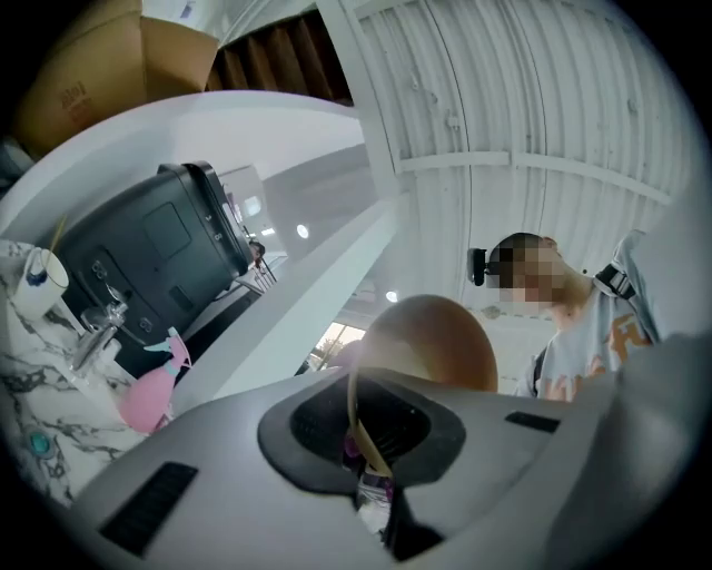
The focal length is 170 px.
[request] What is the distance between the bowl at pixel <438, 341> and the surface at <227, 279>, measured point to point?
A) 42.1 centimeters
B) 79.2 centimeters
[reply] B
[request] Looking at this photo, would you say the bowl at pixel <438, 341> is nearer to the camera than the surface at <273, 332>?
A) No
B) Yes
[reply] B
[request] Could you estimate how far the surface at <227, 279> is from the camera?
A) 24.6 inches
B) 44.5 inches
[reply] A
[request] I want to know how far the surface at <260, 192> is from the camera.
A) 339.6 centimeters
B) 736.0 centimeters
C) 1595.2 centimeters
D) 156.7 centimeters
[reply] D
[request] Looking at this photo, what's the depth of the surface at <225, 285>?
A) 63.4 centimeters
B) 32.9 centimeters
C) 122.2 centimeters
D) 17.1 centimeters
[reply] A
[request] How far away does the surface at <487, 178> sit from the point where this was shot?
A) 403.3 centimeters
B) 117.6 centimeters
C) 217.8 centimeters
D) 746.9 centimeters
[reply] B
